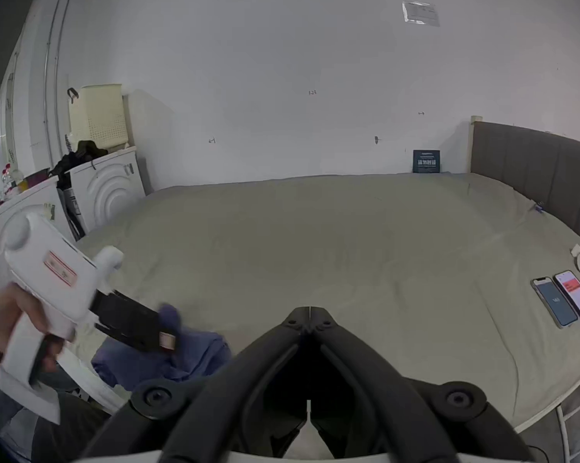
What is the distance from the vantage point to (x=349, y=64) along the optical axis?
2.960ft

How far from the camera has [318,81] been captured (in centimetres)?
97.9

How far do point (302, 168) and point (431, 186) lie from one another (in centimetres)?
70.8

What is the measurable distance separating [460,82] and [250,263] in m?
1.426

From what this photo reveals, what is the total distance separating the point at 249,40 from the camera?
2.977 ft

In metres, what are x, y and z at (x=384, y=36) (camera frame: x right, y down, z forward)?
(0.480, -1.040, 0.775)

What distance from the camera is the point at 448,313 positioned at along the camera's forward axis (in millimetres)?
297

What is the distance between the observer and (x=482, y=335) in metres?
0.236

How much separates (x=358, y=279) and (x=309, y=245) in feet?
0.540

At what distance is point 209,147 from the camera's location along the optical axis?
49.60 inches

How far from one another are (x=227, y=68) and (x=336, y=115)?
27.71 inches

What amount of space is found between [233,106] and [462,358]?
1408 millimetres

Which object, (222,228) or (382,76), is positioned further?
(382,76)

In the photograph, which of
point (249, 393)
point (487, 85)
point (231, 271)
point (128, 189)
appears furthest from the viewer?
point (128, 189)

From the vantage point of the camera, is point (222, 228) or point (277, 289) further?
point (222, 228)

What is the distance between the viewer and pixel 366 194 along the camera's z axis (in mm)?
818

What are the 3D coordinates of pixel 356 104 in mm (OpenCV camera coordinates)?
(349, -677, 1003)

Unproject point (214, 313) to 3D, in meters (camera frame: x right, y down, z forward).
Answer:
(-0.145, 0.157, 0.386)

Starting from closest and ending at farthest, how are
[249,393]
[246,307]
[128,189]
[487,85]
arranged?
[249,393] < [246,307] < [487,85] < [128,189]

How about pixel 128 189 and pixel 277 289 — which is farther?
pixel 128 189

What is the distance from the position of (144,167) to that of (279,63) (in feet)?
4.045

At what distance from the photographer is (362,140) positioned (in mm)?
1091

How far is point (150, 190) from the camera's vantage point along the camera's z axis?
1.498 metres
